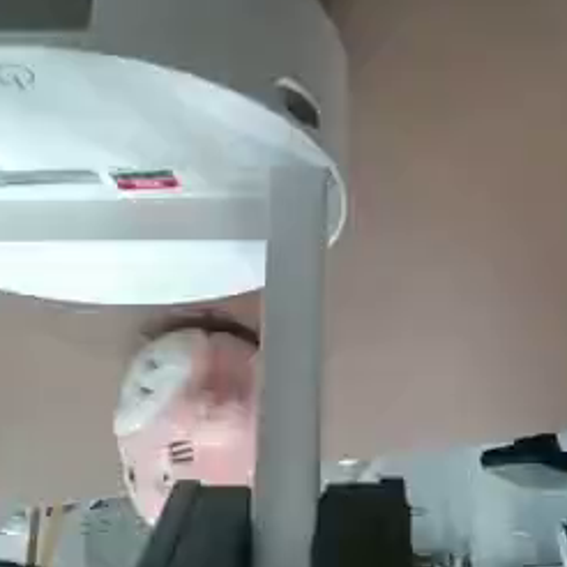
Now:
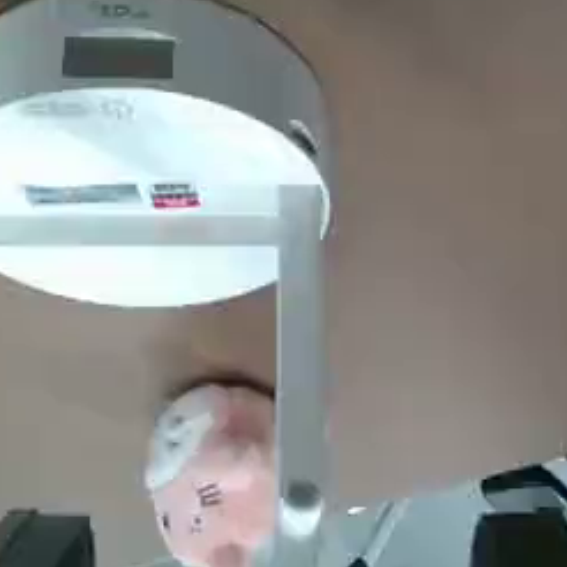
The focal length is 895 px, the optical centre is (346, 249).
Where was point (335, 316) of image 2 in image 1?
[335, 268]
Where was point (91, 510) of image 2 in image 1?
[63, 441]
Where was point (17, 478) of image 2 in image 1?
out of view
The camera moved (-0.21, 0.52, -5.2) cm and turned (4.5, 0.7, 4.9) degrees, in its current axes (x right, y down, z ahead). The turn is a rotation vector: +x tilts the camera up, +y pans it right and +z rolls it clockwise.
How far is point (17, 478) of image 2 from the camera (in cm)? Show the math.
In image 1: out of view, so can't triangulate
Depth by eye ≈ 58.2 cm
